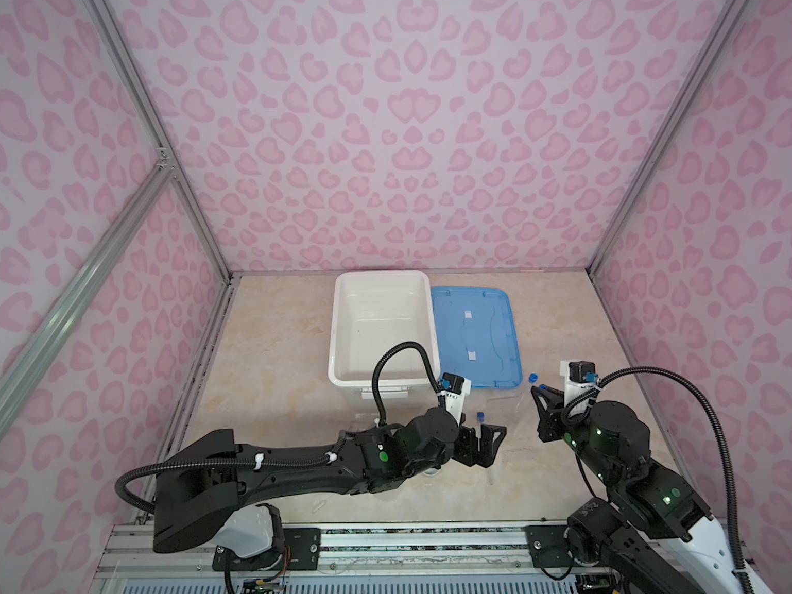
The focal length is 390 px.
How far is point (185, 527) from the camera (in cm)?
40.7
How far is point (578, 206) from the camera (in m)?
1.090
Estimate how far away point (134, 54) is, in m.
0.796
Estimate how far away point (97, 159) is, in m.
0.751
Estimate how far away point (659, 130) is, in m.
0.918
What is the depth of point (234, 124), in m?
0.909
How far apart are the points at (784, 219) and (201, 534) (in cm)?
103.2
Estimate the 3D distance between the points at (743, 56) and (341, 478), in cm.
104.7
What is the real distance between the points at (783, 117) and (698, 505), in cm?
67.4
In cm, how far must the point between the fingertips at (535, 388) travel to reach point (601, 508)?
22.4
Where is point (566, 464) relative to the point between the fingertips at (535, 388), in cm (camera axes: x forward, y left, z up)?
11.8, -11.2, -19.6
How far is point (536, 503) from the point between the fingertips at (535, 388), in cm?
26.6
